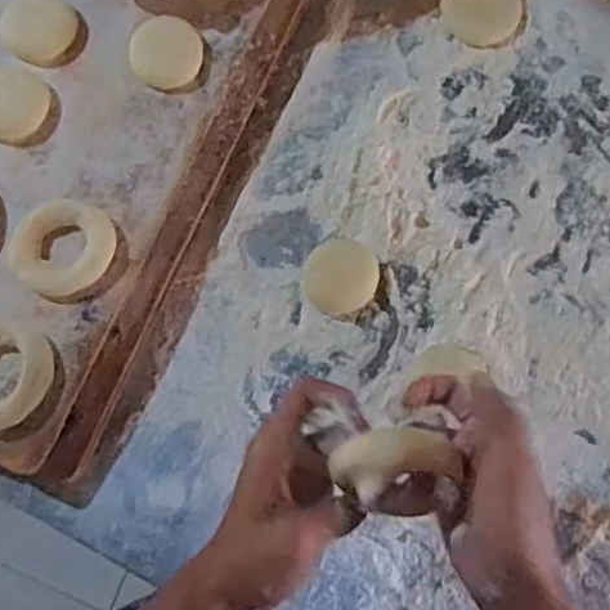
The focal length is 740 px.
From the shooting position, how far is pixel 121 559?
0.553 metres

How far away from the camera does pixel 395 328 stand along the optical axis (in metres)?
0.581

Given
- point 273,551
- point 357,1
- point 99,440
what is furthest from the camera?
point 357,1

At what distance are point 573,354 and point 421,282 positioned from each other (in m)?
0.126

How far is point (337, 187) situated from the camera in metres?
0.603

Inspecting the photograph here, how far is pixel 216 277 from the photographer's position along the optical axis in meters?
0.589

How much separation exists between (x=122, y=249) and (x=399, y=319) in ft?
0.718

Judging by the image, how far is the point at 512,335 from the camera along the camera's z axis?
0.572m

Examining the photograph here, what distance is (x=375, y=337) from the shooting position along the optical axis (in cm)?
58.1

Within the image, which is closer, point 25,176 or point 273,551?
point 273,551

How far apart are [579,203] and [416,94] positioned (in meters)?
0.161

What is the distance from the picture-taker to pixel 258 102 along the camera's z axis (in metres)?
0.611

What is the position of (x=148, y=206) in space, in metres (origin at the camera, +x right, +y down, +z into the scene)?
(-0.120, -0.077, 0.560)

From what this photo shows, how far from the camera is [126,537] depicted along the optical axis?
553mm

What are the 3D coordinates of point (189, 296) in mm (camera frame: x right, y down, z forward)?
(-92, -9, 588)

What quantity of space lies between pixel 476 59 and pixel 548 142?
94 mm

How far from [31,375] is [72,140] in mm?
184

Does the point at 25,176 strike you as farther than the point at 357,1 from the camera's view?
No

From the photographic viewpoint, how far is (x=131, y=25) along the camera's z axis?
0.584 metres

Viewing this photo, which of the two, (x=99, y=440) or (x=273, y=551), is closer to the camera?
(x=273, y=551)

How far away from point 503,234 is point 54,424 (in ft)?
1.207

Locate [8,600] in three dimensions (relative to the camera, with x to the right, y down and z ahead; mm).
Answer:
(-611, 599, 1570)

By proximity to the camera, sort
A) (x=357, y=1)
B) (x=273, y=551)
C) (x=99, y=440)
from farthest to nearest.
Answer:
(x=357, y=1) > (x=99, y=440) > (x=273, y=551)
